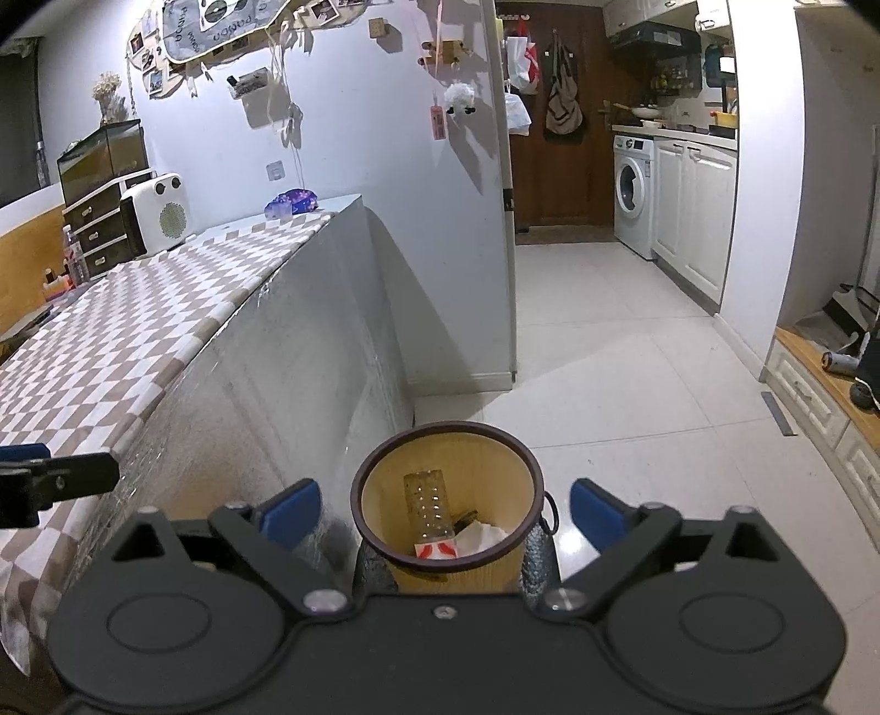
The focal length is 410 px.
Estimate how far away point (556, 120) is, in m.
2.592
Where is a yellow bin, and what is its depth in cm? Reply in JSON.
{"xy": [490, 472], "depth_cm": 61.4}
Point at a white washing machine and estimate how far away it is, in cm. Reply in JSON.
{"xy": [633, 152], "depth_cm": 220.3}
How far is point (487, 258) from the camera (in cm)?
121.5
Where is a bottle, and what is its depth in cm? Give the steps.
Position in the image: (426, 487)
Edge pixels: (410, 520), (449, 512)
Span in pixels = sqrt((449 - 410)^2 + (520 - 512)^2) = 40 px
True span ≈ 5.9 cm
Depth = focal length * true span / span in pixels = 410 * 5.9 / 40 = 60.5 cm
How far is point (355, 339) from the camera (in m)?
0.883
